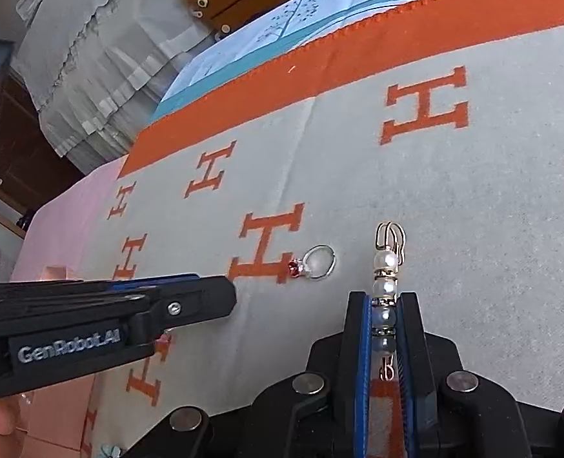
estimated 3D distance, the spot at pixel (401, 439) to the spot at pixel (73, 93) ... 93.9 inches
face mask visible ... no
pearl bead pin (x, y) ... (386, 264)
